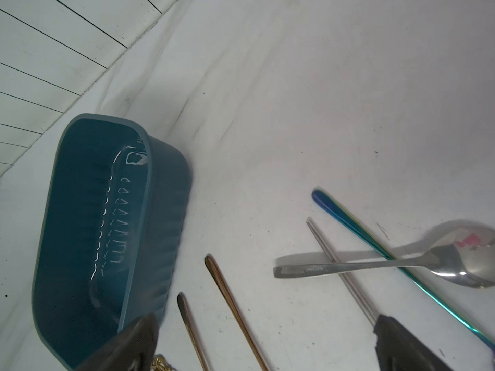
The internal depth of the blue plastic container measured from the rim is 2.4 in.
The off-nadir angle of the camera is 30 deg.
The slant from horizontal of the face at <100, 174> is 82 deg.
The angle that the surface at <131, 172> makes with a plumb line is 83 deg.
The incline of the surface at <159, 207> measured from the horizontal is 78 deg.
